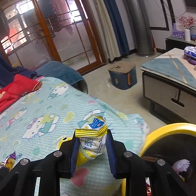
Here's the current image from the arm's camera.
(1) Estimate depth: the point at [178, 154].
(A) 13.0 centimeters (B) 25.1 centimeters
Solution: (B) 25.1 centimeters
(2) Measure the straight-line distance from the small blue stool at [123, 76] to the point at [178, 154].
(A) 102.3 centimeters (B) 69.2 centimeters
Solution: (A) 102.3 centimeters
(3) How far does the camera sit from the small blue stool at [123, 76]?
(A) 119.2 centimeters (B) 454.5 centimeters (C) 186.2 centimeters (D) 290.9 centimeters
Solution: (A) 119.2 centimeters
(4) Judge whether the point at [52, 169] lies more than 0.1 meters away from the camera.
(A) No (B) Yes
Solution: (A) No
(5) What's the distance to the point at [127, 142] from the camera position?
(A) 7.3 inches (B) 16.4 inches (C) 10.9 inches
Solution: (A) 7.3 inches
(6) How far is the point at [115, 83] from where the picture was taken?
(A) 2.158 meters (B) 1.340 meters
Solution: (B) 1.340 meters
